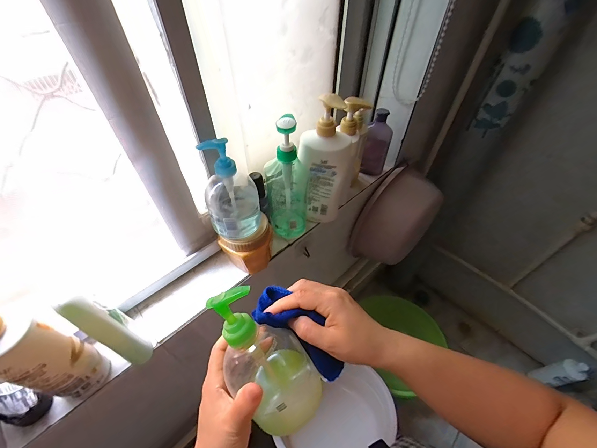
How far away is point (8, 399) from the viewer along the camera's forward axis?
0.346 metres

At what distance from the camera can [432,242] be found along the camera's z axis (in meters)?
1.274

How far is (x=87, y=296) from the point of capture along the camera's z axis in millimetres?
565

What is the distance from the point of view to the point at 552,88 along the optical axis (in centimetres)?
55.5

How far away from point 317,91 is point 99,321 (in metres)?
0.536

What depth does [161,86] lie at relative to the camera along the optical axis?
1.122 feet

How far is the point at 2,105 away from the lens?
1.158 feet

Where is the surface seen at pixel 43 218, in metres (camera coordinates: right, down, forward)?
(-0.446, -0.009, 0.465)

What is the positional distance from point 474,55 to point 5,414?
107.0 cm

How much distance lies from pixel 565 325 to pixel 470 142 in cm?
80.1

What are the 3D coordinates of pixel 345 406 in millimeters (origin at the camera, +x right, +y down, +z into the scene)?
(138, 535, 780)

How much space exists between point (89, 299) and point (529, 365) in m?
1.775

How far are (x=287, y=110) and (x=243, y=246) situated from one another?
284mm

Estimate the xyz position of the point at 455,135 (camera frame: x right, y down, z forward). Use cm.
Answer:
(53.1, -29.9, 89.8)

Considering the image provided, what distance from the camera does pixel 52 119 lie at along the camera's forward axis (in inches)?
15.54

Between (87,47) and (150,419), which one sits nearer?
(87,47)

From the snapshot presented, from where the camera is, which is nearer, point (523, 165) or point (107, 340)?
point (107, 340)

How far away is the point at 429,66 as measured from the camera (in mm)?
570

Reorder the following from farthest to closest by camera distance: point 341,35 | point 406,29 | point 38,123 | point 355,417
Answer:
point 355,417, point 406,29, point 341,35, point 38,123

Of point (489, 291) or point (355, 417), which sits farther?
point (489, 291)

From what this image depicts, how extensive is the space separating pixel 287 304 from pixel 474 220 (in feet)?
3.934

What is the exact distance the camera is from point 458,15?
2.118ft

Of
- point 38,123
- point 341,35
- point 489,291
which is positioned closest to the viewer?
point 38,123
